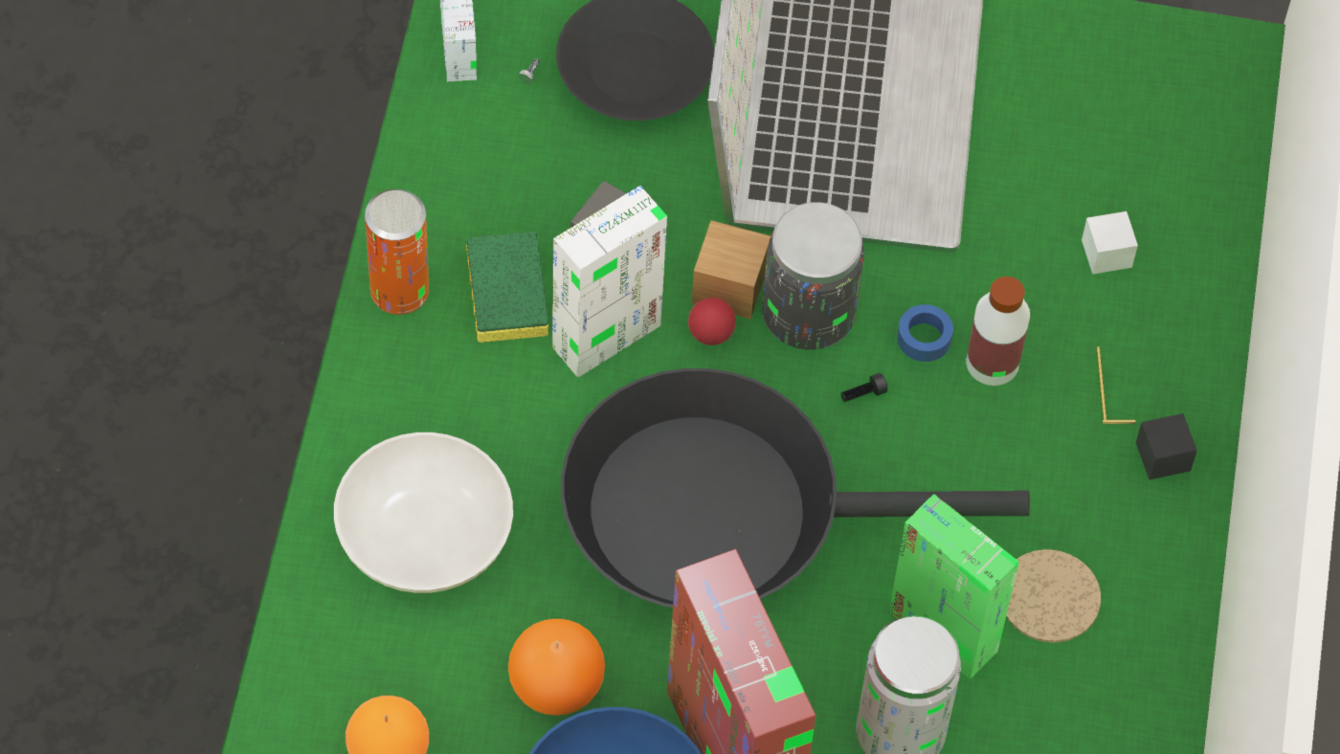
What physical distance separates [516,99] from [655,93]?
13.0cm

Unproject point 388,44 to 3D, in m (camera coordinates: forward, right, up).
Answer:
(4.530, -0.337, 0.397)

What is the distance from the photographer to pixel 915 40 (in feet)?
11.739

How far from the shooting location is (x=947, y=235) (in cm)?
346.9

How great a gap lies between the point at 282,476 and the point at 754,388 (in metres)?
1.023

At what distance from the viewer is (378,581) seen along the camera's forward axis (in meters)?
3.244

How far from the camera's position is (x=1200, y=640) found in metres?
3.281

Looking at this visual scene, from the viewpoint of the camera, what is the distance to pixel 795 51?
11.704ft

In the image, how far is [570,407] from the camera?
3.379 metres

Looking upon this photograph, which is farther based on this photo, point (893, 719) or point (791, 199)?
point (791, 199)

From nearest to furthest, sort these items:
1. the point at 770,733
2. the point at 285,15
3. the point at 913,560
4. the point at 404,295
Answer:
1. the point at 770,733
2. the point at 913,560
3. the point at 404,295
4. the point at 285,15

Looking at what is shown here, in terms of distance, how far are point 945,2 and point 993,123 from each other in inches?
5.40

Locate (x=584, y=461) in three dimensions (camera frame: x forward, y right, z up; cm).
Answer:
(332.2, -7.5, -7.4)

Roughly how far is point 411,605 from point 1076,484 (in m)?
0.597

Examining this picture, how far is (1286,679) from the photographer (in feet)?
8.888

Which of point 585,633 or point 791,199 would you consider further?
point 791,199

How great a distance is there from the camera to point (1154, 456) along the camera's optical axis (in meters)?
3.328
